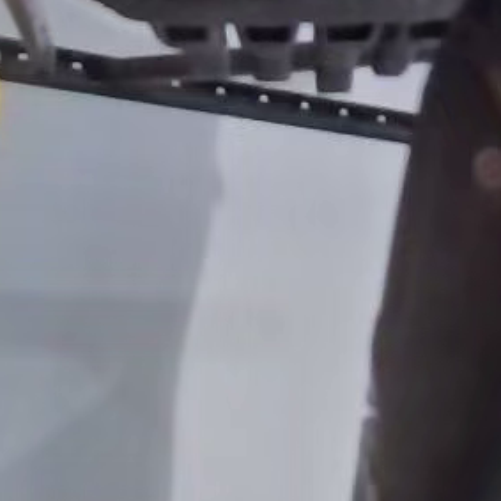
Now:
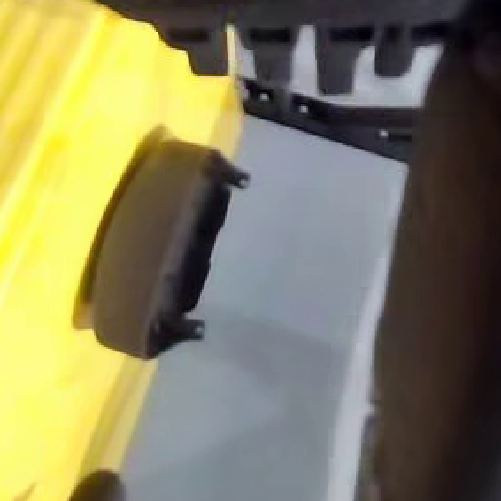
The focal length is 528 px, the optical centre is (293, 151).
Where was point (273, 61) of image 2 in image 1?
on the gripper
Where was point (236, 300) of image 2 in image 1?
[28, 296]
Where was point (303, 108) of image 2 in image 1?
[73, 65]
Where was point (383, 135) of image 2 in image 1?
[171, 83]
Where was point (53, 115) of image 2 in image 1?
out of view
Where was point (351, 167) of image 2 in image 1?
[142, 123]
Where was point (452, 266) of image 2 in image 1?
on the gripper
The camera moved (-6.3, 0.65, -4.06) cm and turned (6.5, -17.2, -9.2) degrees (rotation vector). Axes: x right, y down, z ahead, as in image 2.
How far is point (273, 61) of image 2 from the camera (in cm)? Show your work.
In image 1: it moves with the camera, so can't triangulate
Depth ≈ 11.7 cm
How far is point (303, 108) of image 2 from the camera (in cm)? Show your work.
In image 1: (73, 65)
Lens distortion: small
Corrected for the turn = (73, 65) rotated by (-6.5, 17.2, 9.2) degrees = (254, 111)
Shift in x = 254 - 303 = -49 px
Pixels from centre = 254 - 293 = -39 px
Depth = (focal length * move right - pixels from centre * move ahead) / shift = (528 * (-6.3) - (-39) * (-4.06)) / (-49) = (-3326.4 - 158.34) / (-49) = -3484.74 / (-49) = 71.1 cm
